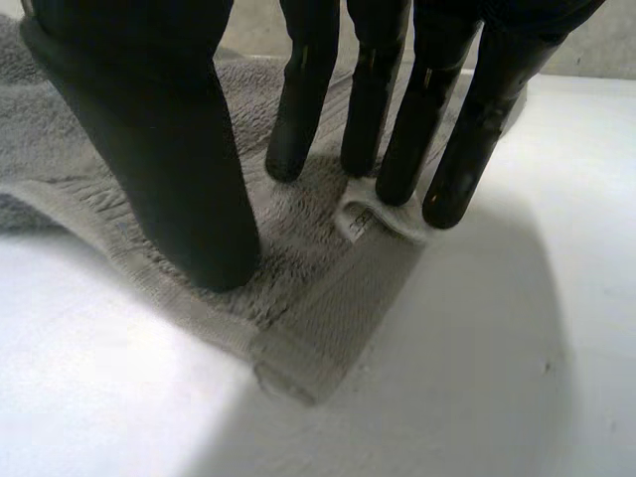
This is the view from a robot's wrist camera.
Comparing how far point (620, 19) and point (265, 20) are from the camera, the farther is point (265, 20).
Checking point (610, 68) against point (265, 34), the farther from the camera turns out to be point (265, 34).
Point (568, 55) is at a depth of 50.0 centimeters.
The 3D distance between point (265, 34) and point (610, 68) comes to 48.5 centimeters.
